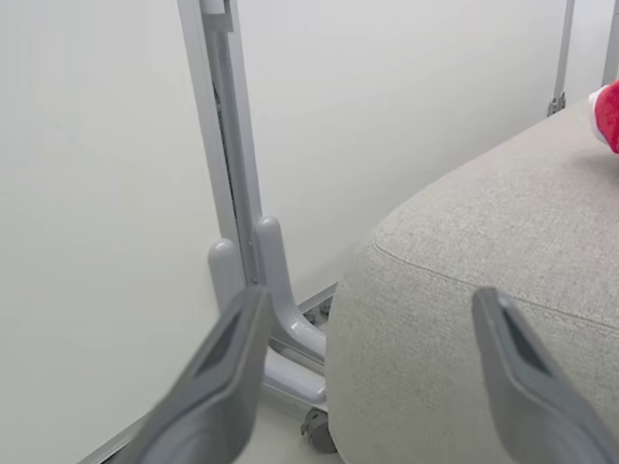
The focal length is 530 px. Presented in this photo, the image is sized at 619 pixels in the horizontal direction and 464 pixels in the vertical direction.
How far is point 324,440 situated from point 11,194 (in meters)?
0.426

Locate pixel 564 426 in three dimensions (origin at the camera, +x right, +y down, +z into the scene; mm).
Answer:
(33, 25, 63)

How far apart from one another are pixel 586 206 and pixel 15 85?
1.519ft

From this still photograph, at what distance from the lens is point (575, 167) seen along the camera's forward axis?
43.9cm

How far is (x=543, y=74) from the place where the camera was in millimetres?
1303

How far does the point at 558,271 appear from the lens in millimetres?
324

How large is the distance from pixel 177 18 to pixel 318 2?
209 millimetres

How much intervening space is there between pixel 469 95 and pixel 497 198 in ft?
2.270

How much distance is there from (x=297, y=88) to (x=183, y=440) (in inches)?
26.15

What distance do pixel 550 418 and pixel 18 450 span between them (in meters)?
0.591

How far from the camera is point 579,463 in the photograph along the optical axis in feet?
0.194

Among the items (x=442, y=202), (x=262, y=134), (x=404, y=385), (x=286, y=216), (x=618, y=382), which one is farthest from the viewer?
(x=286, y=216)

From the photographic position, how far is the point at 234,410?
0.083 metres

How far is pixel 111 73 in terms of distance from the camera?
52.1 cm

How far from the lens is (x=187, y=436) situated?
0.241ft

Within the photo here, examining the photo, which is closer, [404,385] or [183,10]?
[404,385]

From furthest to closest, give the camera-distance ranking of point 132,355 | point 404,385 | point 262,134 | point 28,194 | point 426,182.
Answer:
point 426,182, point 262,134, point 132,355, point 28,194, point 404,385

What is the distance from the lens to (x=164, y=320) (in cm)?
63.0

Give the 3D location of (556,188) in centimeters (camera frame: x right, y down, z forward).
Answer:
(20.1, -3.6, 40.8)

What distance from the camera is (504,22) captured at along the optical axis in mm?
1075

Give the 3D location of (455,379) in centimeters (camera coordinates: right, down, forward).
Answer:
(10.0, 10.1, 34.7)

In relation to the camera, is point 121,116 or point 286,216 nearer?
point 121,116
